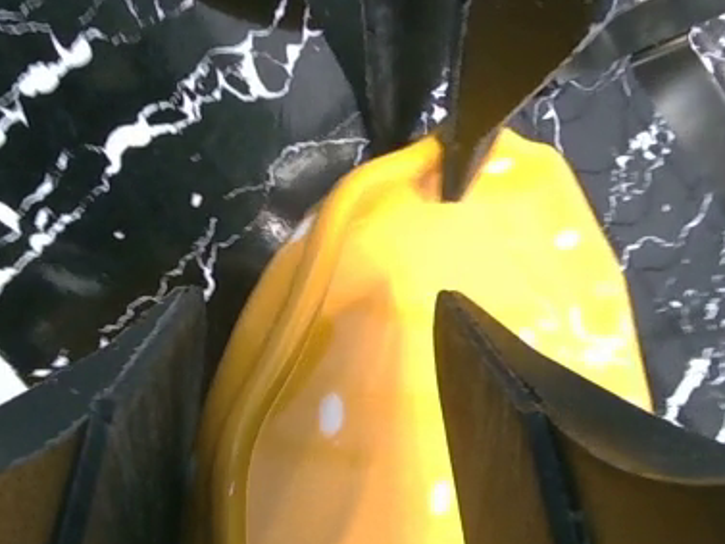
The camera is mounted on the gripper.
Query: hey which is further back, the point at (x=239, y=197) or the point at (x=525, y=468)
Result: the point at (x=239, y=197)
Query: what is distance of the point at (x=252, y=147) to the camera
In cm, please.
Result: 27.5 centimeters
Query: Which is farther out, the point at (x=625, y=127) or the point at (x=241, y=254)?
Result: the point at (x=625, y=127)
Query: With the point at (x=25, y=468) as zero, what's the depth of the point at (x=674, y=358) (cm)?
Result: 32.1 centimeters
Query: What's the spatial distance between the point at (x=674, y=358) and the point at (x=239, y=197) (cm)?
Result: 24.2 centimeters
